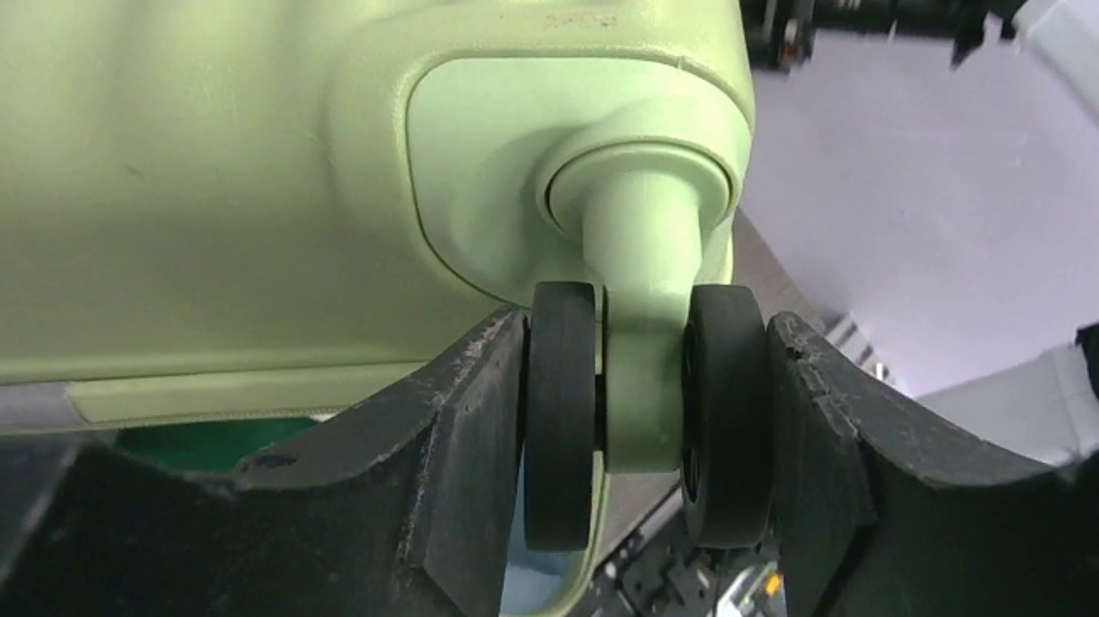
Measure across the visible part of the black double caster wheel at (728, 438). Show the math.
Real size ≈ 4.6 cm
Endpoints: (728, 287), (728, 548)
Apparent size = 548 - 287 = 261 px
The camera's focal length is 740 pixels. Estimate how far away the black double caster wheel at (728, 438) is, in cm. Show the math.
Depth = focal length · real size / apparent size = 740 · 4.6 / 261 = 13.0 cm
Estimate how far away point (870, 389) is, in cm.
10.0
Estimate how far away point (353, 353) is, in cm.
18.9
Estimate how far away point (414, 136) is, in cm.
15.4
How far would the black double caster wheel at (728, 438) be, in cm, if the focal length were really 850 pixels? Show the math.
Depth = focal length · real size / apparent size = 850 · 4.6 / 261 = 15.0 cm
